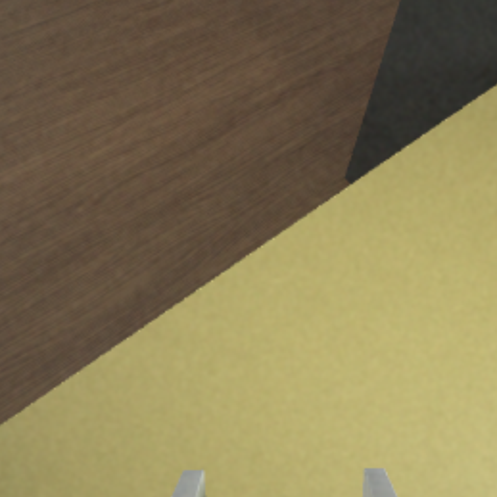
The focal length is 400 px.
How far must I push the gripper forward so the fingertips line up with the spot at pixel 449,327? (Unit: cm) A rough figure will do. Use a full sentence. Measured along the approach axis, the fingertips are short of the spot at pixel 449,327 by 35 centimeters.
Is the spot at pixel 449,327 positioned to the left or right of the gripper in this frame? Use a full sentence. To grasp the spot at pixel 449,327, the jaws have to slide right.
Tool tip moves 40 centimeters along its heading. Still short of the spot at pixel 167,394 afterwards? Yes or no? no
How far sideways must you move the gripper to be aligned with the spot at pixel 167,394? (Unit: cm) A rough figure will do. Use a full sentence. Measured sideways from the fingers, the position of the spot at pixel 167,394 is 13 centimeters left.
